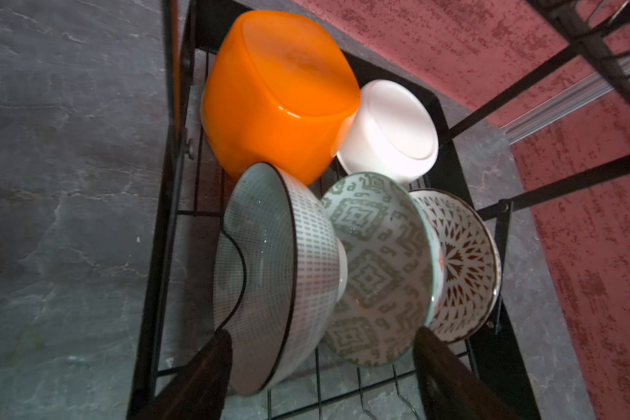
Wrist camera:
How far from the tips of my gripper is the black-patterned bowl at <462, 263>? approximately 136 millimeters
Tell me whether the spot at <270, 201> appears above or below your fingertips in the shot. above
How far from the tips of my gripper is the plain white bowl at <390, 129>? approximately 183 millimeters
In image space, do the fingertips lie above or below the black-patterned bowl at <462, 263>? below
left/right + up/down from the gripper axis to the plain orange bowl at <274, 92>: left by 24 millimeters; up by 79 millimeters
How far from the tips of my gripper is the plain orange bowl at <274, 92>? approximately 122 millimeters
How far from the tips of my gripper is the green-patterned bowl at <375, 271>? approximately 120 millimeters
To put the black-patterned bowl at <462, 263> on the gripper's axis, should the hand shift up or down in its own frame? down
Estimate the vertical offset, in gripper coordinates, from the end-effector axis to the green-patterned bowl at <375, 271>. down by 51 millimeters
